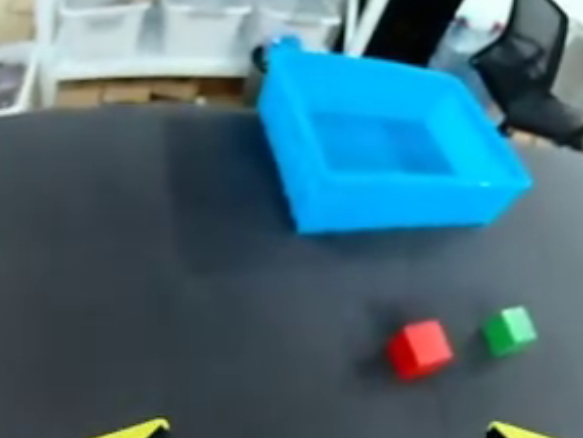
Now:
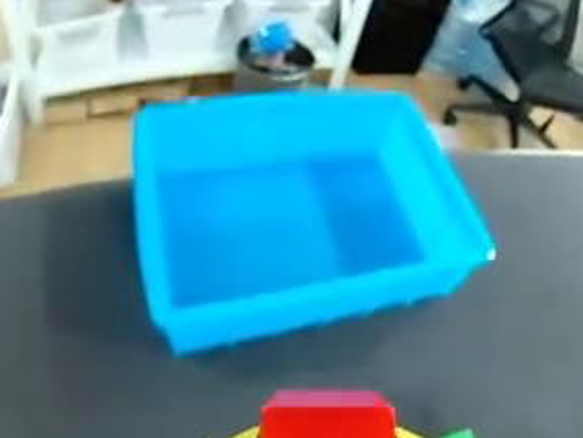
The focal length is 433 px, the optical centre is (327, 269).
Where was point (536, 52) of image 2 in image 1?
[522, 82]
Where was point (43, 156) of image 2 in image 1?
hidden
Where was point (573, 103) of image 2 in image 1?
[553, 129]
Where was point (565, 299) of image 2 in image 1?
[567, 248]
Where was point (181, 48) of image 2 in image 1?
[196, 49]
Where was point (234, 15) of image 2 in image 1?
[249, 24]
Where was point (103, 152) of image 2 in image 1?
hidden
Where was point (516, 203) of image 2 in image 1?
hidden
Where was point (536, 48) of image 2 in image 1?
[521, 79]
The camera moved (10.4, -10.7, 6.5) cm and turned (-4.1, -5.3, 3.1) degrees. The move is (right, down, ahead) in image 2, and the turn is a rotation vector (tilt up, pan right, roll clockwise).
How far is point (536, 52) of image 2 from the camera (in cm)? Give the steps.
Same point in image 1: (522, 82)
Lens distortion: too large to triangulate
Depth ≈ 124.3 cm
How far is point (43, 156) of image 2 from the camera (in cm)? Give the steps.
Same point in image 1: hidden, so can't triangulate
Depth ≈ 116.3 cm
